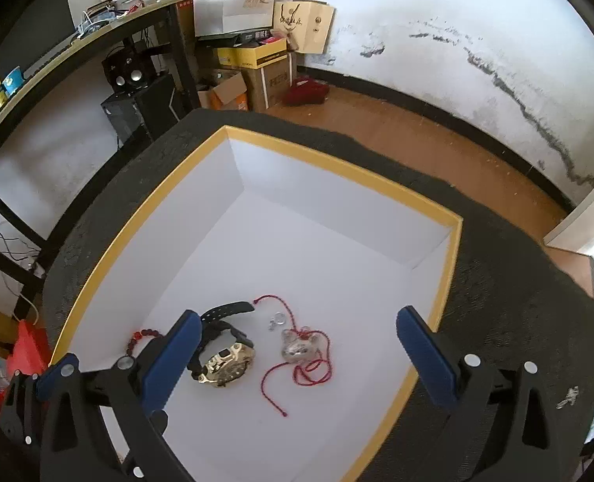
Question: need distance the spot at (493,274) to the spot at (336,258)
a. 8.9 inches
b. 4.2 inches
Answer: a

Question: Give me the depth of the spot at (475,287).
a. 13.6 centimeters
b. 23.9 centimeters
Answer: b

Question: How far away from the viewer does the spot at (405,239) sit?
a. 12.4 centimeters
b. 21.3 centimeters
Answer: b

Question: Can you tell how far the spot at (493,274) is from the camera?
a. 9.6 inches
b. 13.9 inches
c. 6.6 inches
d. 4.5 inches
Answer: a

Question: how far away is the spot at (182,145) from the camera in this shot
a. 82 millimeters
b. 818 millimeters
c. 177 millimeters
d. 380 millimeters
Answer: d

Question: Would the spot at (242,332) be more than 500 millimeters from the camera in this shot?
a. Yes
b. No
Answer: b

